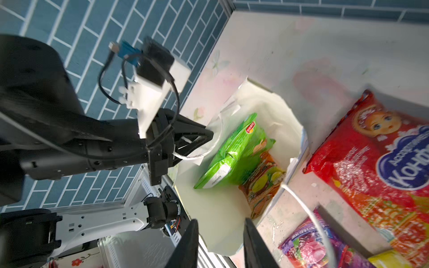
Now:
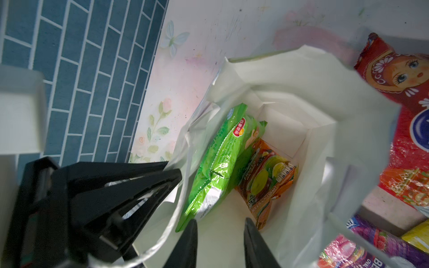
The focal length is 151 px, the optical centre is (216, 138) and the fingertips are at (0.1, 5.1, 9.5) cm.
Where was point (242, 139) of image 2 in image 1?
[251, 136]
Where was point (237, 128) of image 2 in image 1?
[248, 127]
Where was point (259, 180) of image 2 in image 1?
[260, 181]
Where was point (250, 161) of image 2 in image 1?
[256, 168]
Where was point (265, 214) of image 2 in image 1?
[259, 207]
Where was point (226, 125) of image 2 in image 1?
[242, 124]
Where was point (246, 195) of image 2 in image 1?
[248, 192]
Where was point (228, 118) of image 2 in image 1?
[244, 121]
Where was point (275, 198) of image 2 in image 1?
[269, 196]
